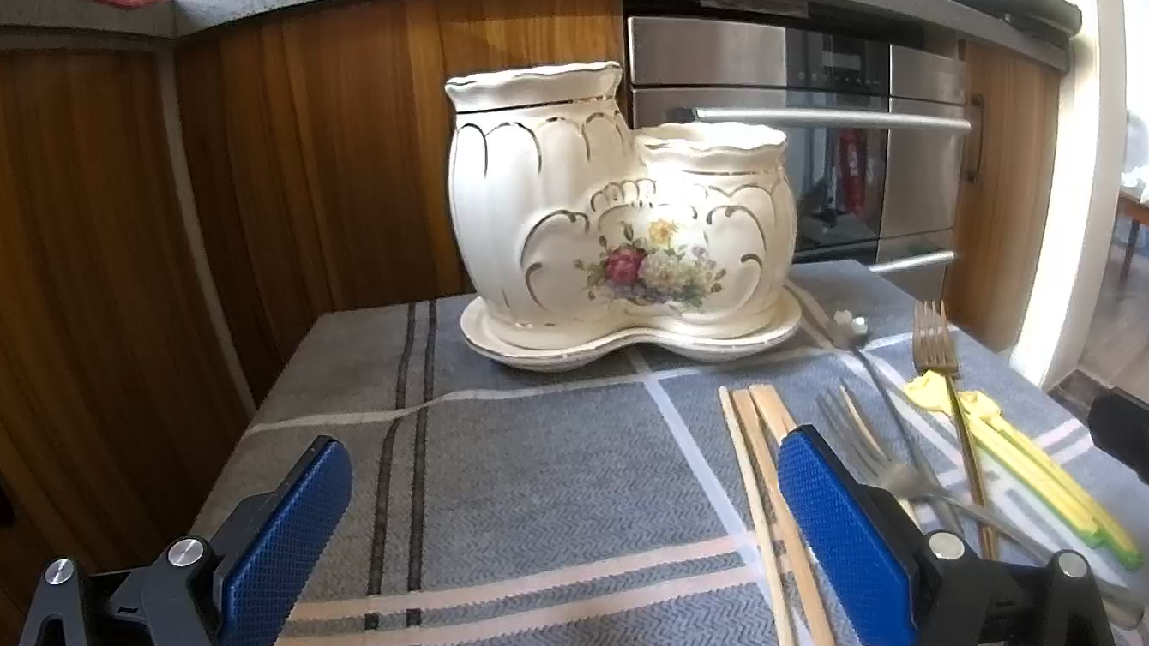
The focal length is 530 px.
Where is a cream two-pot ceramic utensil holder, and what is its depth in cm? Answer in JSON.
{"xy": [617, 222], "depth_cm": 23.3}
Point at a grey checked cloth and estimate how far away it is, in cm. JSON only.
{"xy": [532, 496], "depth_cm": 19.6}
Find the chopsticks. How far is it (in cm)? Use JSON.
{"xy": [794, 553], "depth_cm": 15.5}
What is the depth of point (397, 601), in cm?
14.7
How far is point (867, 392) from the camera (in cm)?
23.5
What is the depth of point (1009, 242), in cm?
77.9
